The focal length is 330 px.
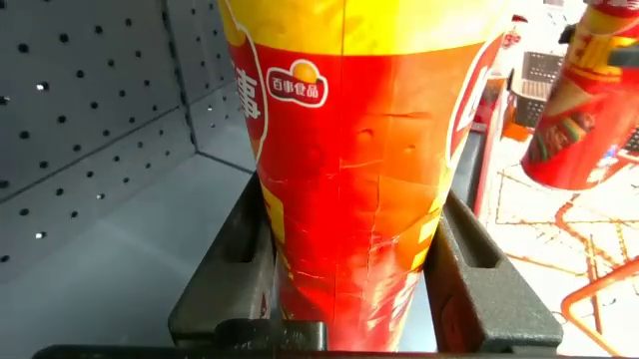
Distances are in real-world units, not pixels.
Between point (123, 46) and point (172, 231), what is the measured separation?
152mm

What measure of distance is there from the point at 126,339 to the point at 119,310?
0.069ft

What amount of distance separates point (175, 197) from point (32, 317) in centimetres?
12.9

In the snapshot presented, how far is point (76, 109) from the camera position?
23.9 cm

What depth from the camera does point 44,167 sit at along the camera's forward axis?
0.766 ft

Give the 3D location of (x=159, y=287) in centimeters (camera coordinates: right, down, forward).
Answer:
(-11.3, 7.4, 23.1)

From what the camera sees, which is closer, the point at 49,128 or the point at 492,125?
the point at 49,128

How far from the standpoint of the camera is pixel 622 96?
254 mm

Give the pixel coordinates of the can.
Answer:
[349, 179]

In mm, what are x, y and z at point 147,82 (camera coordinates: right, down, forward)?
(-153, -90, 289)

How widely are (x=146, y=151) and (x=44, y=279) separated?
13.1 cm

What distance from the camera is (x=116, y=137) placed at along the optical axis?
275 millimetres

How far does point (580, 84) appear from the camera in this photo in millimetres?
267

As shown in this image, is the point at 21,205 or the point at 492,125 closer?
the point at 21,205

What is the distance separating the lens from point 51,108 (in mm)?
224

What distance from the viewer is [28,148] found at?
8.64 inches

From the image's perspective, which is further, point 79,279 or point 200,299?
point 79,279

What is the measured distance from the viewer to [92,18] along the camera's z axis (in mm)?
228
